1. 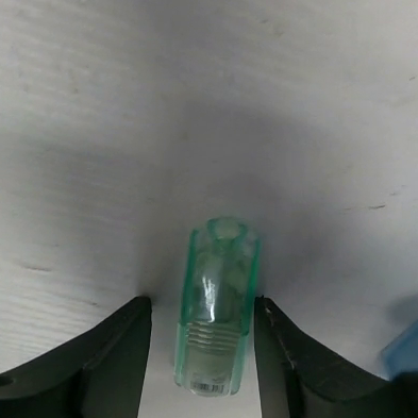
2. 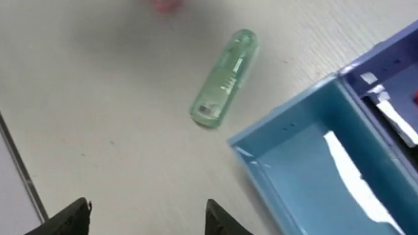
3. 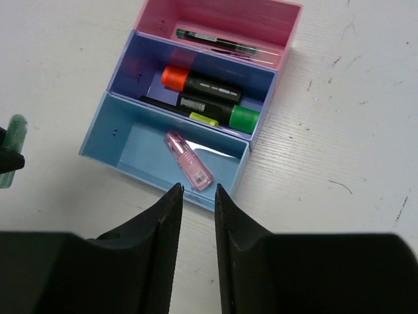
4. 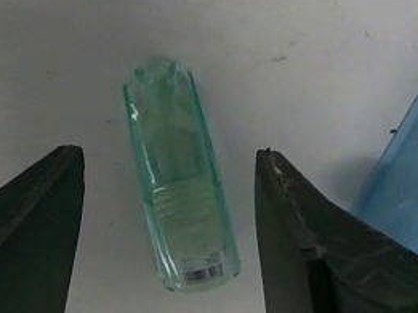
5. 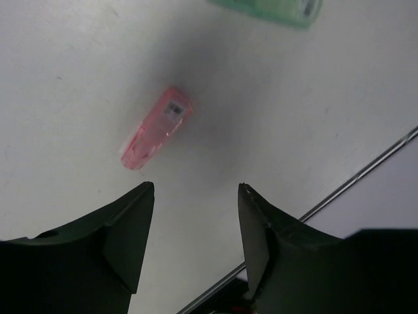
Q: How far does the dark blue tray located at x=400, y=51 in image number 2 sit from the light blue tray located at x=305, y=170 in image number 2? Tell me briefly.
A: Roughly 100 millimeters.
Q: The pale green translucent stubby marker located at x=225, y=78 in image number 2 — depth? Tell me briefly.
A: 306 millimeters.
